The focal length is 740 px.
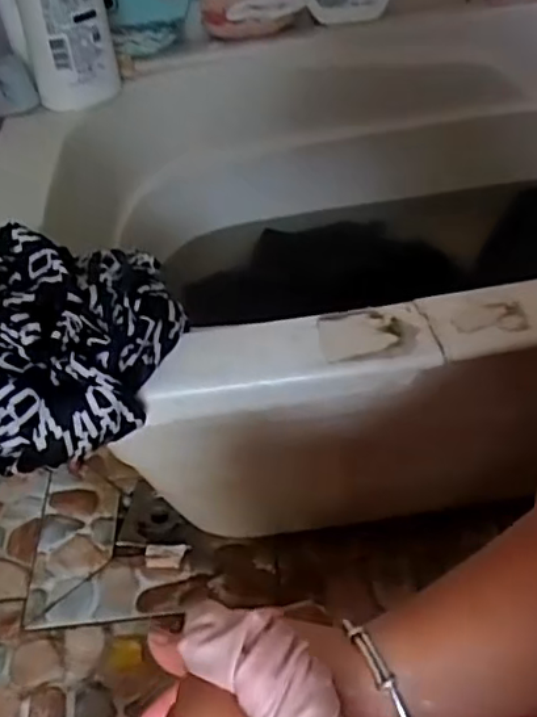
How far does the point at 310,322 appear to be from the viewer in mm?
554

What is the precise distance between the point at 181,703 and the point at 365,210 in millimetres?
920

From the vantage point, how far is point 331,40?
1030mm

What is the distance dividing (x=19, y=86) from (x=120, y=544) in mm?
576

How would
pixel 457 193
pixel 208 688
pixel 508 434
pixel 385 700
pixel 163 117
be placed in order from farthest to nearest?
pixel 457 193, pixel 163 117, pixel 508 434, pixel 385 700, pixel 208 688

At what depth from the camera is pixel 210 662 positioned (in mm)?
262

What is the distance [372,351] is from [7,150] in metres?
0.63

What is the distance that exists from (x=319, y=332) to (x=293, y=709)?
32.7cm

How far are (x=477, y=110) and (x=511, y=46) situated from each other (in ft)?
0.29

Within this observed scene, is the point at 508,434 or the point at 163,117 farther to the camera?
the point at 163,117

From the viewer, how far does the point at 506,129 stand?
107.7 cm

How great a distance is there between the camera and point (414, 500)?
779 mm

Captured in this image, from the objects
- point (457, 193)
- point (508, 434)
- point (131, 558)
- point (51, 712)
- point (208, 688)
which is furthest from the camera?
point (457, 193)

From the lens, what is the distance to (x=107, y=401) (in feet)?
1.61

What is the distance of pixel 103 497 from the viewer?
0.98 m

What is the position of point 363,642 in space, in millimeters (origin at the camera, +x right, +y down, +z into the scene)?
(42, 128, 327)

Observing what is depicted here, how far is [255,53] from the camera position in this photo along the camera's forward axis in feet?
3.42

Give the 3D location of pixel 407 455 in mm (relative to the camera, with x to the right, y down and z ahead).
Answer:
(132, 92, 701)

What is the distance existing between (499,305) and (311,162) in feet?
1.96

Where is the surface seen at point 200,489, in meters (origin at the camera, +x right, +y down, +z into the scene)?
(-0.067, 0.129, 0.721)

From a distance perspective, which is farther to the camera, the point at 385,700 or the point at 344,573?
the point at 344,573

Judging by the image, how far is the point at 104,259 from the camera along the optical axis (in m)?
0.53

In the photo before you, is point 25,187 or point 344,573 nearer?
point 344,573
